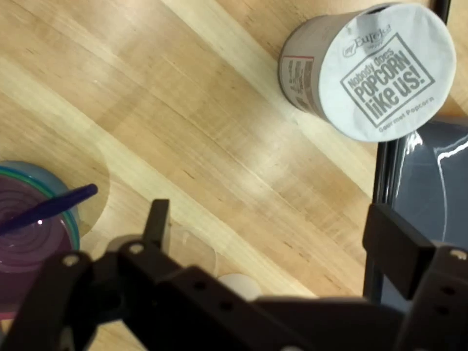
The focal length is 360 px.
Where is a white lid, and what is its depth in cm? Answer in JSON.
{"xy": [388, 71], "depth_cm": 20.3}
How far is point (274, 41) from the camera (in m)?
0.279
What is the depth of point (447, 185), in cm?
32.2
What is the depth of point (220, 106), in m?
0.294
